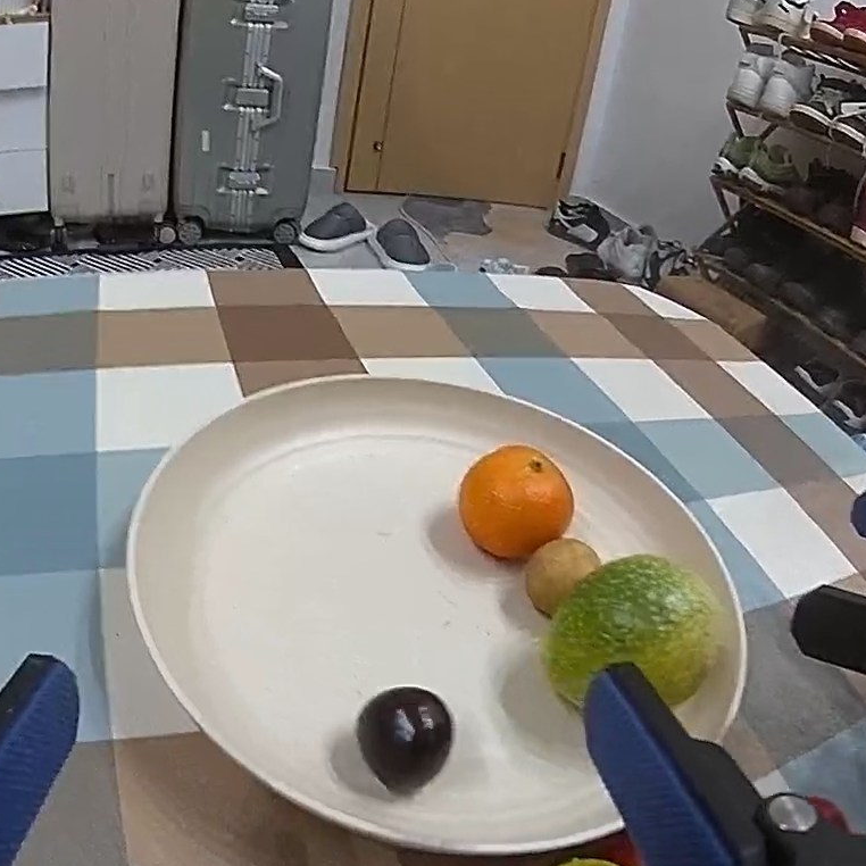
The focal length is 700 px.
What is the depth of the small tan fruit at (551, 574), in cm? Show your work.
Real span ~ 2.4 cm
Edge pixels: (530, 597), (583, 542)
Span in the image = sqrt((583 - 530)**2 + (597 - 542)**2) = 76 px
Distance from the camera = focal length * real span / span in the image = 700 * 2.4 / 76 = 22.1 cm
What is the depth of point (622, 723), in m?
0.092
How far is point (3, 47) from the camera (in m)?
1.226
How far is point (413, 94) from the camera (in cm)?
204.7
